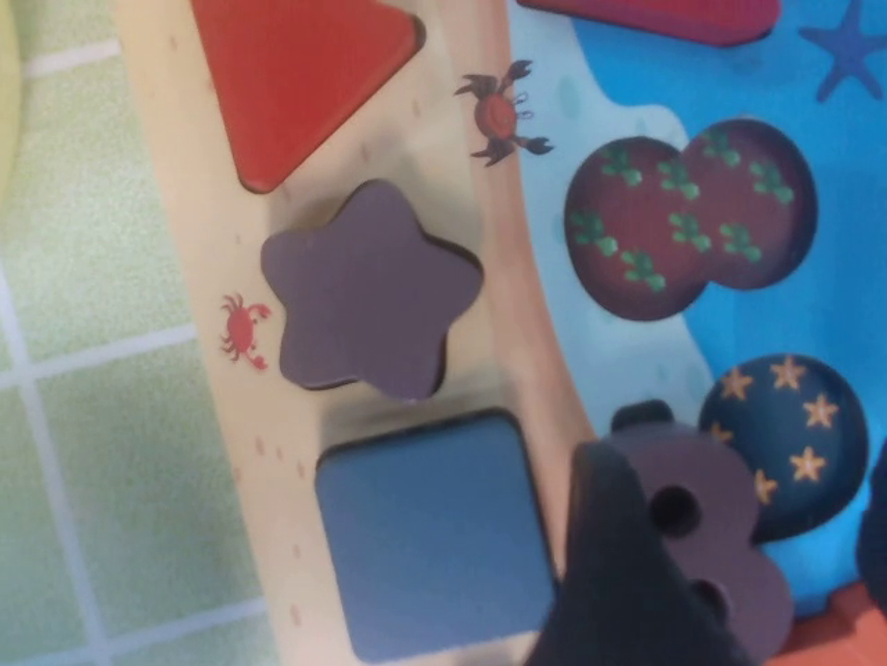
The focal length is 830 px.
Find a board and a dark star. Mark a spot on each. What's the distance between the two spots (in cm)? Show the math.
Board: pixel (182, 207), depth ≈ 13.6 cm
Dark star: pixel (367, 292), depth ≈ 12.9 cm
Difference in the image plane ≈ 3.4 cm
Depth difference = 13.6 - 12.9 = 0.7 cm
Straight-line distance = sqrt(difference in the image plane^2 + depth difference^2) = sqrt(3.4^2 + 0.7^2) = 3.5 cm
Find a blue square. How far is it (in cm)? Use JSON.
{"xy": [428, 534], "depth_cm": 13.3}
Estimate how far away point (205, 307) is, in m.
0.137
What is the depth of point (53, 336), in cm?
13.8
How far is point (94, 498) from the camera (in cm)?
13.8
